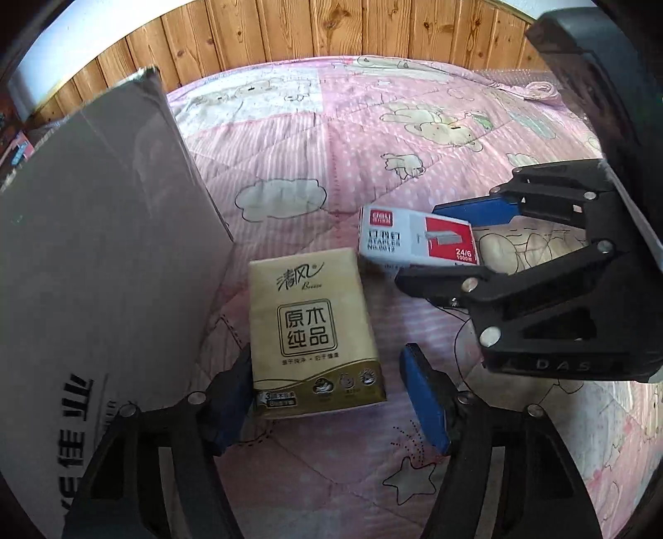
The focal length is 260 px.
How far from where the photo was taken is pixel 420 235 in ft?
0.380

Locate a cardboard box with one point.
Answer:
[103, 248]

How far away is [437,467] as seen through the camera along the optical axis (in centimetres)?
8.7

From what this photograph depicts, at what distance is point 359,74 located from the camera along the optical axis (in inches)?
12.01

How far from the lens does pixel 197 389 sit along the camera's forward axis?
0.111 m

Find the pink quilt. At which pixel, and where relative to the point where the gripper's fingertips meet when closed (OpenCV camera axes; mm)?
[331, 145], offset (1, -150, 67)

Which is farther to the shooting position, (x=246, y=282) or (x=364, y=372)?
(x=246, y=282)

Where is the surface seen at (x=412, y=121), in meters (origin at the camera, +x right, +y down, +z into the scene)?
(0.085, -0.165, 0.219)

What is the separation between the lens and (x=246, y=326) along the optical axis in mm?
125

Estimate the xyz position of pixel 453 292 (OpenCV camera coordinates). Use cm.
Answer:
(4.8, 0.5, 9.2)

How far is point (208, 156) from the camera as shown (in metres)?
0.218

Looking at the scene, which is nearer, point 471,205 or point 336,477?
point 336,477

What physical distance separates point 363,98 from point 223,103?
0.212m

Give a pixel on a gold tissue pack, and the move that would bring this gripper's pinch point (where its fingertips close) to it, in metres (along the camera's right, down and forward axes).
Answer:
(315, 331), offset (-0.006, -0.015, -0.034)

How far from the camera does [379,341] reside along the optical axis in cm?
11.9

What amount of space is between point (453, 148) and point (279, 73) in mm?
329

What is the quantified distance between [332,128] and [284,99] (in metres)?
0.121

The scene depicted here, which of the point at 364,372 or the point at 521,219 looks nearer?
the point at 364,372

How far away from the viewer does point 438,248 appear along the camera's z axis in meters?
0.113

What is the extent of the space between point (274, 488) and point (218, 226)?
0.136 meters
